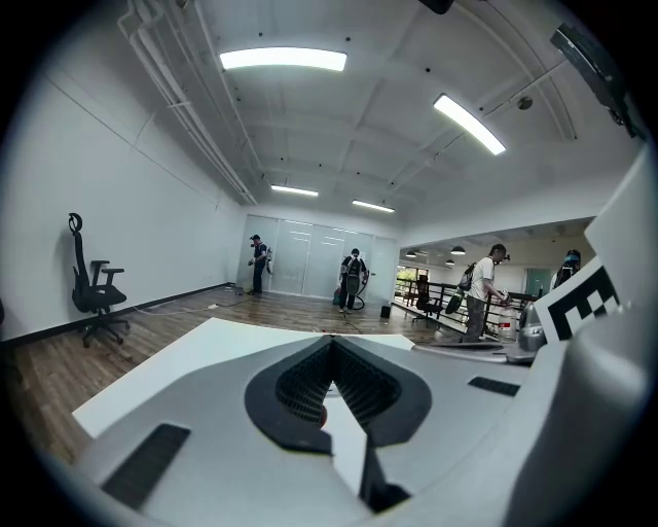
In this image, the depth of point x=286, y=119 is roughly 2.3 m.
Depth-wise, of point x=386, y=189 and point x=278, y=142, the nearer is point x=278, y=142.
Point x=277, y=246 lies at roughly 4.6 m from the camera.
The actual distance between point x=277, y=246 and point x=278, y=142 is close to 2.8 m.
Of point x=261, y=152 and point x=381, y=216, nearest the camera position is point x=261, y=152.
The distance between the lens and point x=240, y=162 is 3.2 m.
